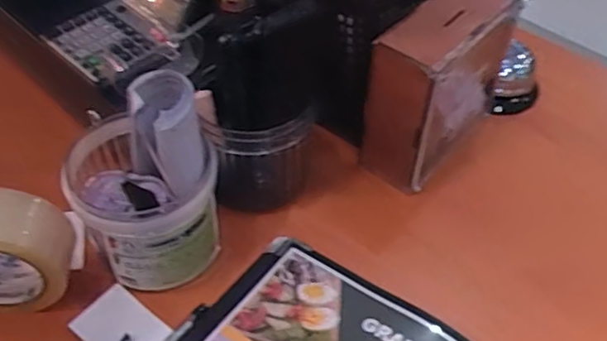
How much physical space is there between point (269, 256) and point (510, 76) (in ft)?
1.12

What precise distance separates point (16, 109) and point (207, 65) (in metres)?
0.31

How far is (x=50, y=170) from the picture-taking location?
0.74m

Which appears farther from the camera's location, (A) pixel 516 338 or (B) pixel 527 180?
(B) pixel 527 180

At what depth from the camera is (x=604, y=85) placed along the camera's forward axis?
30.11 inches

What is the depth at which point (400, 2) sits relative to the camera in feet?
1.79

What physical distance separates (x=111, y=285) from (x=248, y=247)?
4.82 inches

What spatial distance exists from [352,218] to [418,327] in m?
0.13

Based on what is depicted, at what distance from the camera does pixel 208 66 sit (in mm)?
574

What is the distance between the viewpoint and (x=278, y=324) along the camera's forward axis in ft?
1.64

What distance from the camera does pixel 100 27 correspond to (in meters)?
0.59

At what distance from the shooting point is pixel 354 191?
0.61m

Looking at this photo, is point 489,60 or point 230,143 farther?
point 489,60

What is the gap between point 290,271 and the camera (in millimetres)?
535

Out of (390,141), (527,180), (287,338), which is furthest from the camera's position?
(527,180)

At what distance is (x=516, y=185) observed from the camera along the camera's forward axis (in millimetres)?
618

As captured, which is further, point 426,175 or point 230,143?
point 426,175

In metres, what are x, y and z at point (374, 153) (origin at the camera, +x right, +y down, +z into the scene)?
(0.066, -0.016, 0.576)

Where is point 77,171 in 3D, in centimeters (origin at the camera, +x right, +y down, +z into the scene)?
(-18.2, 0.1, 49.7)

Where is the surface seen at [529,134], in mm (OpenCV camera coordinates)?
(246, -39, 670)

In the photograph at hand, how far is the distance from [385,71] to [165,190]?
21.0 cm

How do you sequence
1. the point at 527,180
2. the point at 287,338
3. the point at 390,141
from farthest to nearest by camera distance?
the point at 527,180 > the point at 390,141 > the point at 287,338

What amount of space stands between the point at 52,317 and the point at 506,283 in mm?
391
